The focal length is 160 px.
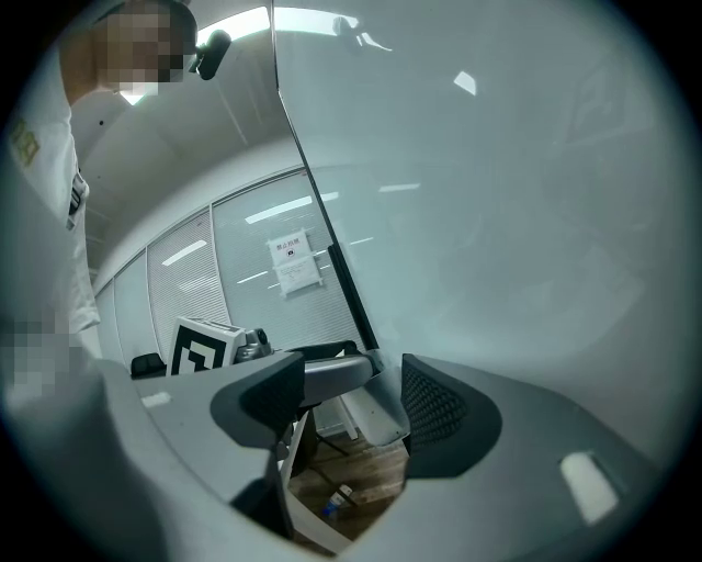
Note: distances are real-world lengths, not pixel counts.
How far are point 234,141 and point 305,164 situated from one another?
2.177 m

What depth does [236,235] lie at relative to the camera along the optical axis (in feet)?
4.083

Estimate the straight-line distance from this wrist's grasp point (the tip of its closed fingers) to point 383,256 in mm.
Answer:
78

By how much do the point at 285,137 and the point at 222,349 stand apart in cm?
212.0

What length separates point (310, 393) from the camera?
0.120 metres

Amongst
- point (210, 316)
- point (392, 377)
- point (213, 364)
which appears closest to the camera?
point (213, 364)

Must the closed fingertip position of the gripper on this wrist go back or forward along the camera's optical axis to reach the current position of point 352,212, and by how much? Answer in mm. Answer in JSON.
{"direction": "forward", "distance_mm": 44}

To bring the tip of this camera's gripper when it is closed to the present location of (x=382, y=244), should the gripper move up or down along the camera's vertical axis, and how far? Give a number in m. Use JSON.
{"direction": "up", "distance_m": 0.078}

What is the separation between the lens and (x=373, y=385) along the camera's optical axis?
15.0 centimetres

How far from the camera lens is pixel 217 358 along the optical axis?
0.350 ft

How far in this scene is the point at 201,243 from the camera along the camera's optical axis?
3.978ft

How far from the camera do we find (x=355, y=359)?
0.138 metres

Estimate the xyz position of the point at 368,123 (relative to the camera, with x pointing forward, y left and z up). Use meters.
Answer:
(0.076, -0.009, 0.090)

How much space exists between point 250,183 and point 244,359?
173.2 cm

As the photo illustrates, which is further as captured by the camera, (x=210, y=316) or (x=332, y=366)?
(x=210, y=316)

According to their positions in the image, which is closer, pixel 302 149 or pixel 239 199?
pixel 302 149

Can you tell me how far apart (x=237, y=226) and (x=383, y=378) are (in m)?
1.610

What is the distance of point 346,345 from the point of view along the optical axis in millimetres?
214

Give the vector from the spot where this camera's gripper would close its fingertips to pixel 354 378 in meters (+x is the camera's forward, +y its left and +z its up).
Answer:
(0.026, -0.009, -0.035)

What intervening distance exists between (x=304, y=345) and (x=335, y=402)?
0.486m

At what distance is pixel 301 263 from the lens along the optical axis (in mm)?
1254

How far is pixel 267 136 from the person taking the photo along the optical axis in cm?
138.9

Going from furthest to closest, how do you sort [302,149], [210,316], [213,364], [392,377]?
[210,316]
[302,149]
[392,377]
[213,364]

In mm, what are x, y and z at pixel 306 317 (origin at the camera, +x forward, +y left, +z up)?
(1213, 344, -301)

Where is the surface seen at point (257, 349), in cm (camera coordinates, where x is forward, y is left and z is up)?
(14.8, 9.6, -7.3)

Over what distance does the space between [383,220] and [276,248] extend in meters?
1.319

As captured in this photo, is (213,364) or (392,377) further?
(392,377)
